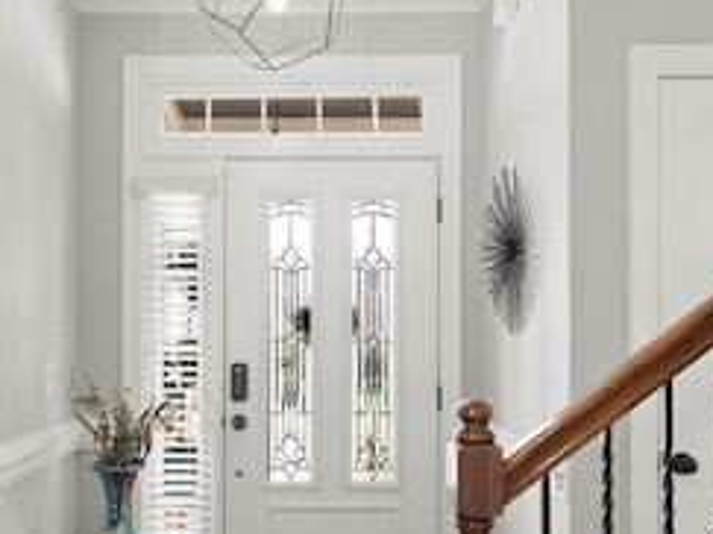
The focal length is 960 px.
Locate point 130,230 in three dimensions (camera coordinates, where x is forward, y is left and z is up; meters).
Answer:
(4.10, 0.98, 0.15)

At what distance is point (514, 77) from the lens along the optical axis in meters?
3.66

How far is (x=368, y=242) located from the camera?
418 cm

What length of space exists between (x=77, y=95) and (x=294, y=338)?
1396 mm

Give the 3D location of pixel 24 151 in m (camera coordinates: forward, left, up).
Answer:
(3.28, 1.15, 0.40)

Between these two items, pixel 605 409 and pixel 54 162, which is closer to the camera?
pixel 605 409

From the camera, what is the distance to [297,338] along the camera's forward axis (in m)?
4.12

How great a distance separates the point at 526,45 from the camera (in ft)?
11.4

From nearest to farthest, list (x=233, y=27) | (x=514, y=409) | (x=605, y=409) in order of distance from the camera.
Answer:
(x=605, y=409) → (x=514, y=409) → (x=233, y=27)

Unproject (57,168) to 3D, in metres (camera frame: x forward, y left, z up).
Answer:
(3.73, 1.18, 0.38)

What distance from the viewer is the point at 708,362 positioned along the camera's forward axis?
9.30ft

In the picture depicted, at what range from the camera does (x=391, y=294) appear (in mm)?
4156

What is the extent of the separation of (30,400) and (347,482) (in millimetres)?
1421

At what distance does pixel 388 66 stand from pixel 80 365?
183 centimetres

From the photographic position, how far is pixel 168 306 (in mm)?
4114

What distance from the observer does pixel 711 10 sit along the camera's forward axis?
3.04m

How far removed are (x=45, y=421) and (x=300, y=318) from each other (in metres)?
1.16

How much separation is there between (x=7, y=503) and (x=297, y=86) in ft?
6.99

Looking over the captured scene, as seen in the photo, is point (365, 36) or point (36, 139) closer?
point (36, 139)

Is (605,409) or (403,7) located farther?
(403,7)

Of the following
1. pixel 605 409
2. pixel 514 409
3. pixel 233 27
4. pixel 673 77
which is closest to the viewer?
pixel 605 409

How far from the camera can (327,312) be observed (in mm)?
4132

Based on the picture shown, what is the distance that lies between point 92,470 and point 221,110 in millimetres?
1649
